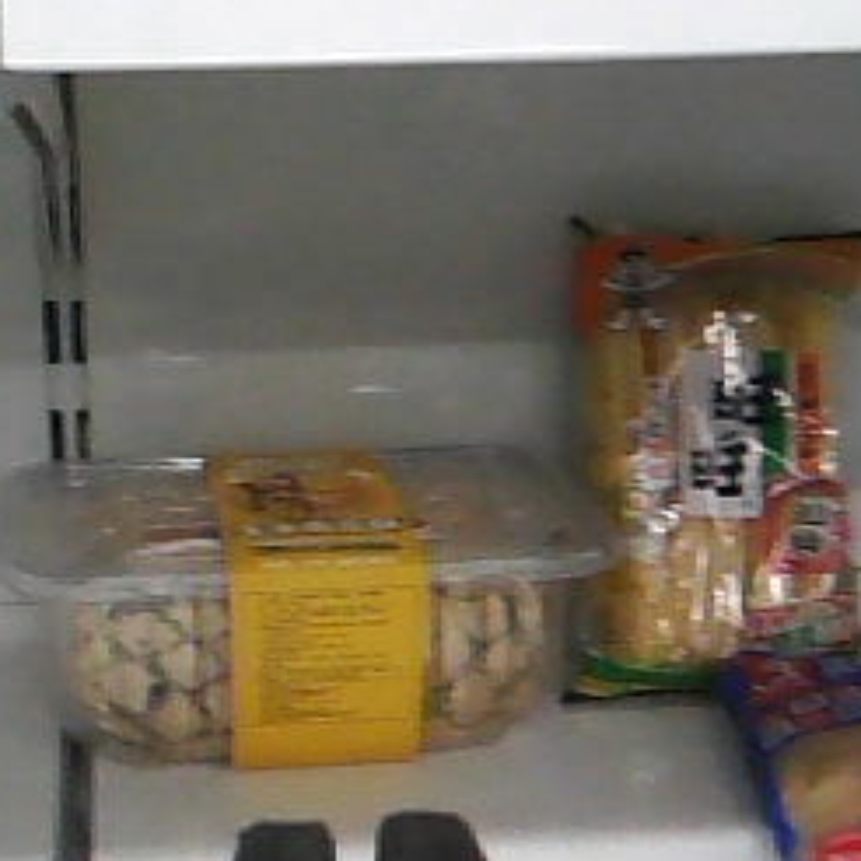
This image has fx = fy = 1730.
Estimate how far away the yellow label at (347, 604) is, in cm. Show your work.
Real size ≈ 7.2 cm
Opposite edges: (233, 614), (429, 597)
Apparent size = √((429 - 233)² + (614 - 597)²) = 197 px
Distance = focal length · real size / apparent size = 1730 · 7.2 / 197 = 63.2 cm
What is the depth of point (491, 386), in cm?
78.6
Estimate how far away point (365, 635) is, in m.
0.644
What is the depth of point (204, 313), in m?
0.762
